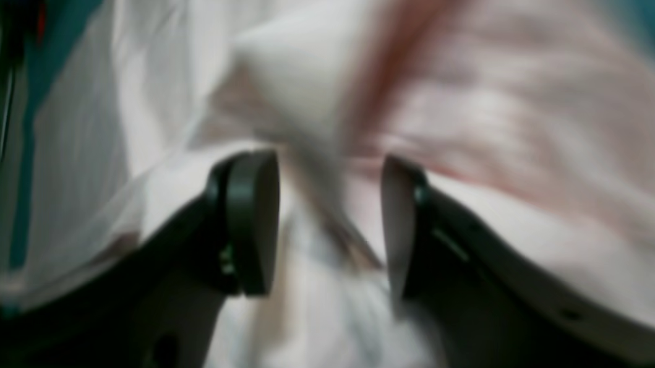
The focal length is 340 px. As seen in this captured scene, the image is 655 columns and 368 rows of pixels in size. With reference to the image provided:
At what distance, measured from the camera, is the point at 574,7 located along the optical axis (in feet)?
0.332

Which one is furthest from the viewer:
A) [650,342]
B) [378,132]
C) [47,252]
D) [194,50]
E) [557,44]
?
[47,252]

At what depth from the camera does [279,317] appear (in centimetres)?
16.2

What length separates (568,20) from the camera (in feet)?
0.337

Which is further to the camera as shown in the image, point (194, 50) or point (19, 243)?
point (19, 243)

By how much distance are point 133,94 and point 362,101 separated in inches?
9.75

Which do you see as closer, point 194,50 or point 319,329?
point 319,329

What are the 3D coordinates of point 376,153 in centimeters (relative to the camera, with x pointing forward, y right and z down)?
(14.6, 2.1, -1.3)

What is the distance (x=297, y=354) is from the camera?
0.153 meters

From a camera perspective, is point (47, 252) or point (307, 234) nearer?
point (307, 234)

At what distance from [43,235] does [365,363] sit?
1.548 feet

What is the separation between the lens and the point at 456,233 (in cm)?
7.3

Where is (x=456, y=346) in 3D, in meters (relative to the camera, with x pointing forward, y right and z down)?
(0.077, 0.030, 0.037)

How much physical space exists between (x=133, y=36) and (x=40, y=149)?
279mm

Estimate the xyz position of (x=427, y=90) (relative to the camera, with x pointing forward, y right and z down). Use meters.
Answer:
(0.135, 0.040, -0.037)

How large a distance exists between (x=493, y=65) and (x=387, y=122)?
0.044 metres

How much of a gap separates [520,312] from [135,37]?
378mm

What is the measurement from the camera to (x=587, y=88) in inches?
3.99

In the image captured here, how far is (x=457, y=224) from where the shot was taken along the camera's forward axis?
76 mm

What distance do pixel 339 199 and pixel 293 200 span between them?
2.9cm

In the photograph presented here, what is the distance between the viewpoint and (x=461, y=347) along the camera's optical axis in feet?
0.248

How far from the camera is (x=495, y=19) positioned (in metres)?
0.118

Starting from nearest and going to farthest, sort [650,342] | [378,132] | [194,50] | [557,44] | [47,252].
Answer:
[650,342]
[557,44]
[378,132]
[194,50]
[47,252]
